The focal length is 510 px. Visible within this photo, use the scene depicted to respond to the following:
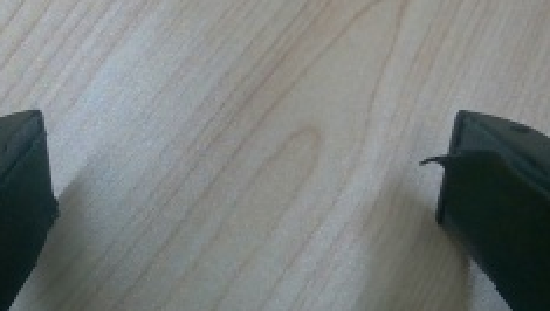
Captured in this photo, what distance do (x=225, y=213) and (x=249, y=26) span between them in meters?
0.05

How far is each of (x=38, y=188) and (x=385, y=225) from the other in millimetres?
66

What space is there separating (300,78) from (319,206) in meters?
0.03

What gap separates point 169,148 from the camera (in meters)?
0.11

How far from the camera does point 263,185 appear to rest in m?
0.10

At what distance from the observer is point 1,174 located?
6.9 centimetres

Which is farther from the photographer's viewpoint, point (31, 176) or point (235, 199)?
point (235, 199)

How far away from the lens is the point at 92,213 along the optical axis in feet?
0.32

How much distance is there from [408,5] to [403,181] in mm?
47

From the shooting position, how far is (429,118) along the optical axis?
0.12 m

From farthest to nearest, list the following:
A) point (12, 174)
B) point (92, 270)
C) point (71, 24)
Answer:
point (71, 24)
point (92, 270)
point (12, 174)

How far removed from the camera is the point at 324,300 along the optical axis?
3.81 inches

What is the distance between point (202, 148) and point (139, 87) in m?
0.02

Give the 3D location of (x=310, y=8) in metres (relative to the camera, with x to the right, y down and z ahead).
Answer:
(0.008, -0.036, 0.125)

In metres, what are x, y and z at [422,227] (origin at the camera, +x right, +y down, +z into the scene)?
(0.029, 0.014, 0.105)

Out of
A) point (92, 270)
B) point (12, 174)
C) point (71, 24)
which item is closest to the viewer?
point (12, 174)

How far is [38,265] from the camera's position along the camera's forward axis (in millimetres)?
93

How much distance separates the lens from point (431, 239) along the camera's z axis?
0.10 meters

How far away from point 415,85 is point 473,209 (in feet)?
0.13

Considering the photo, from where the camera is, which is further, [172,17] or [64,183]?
[172,17]

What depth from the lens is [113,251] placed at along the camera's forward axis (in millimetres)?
95

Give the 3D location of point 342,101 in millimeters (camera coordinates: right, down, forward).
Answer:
(15, -12, 115)
